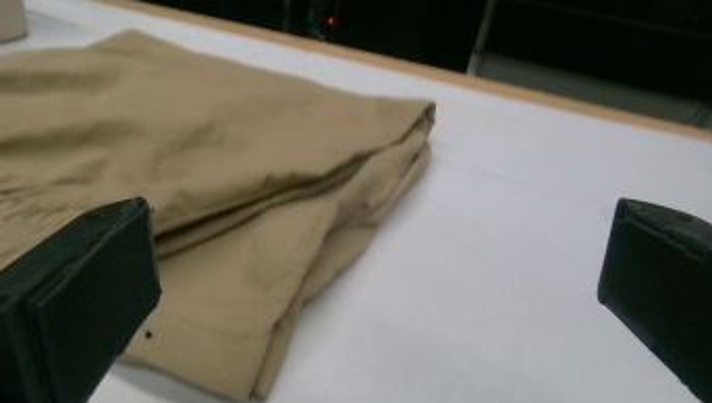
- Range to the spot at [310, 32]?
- approximately 190.5 cm
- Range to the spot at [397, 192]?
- approximately 24.0 cm
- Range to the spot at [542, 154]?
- approximately 32.5 cm
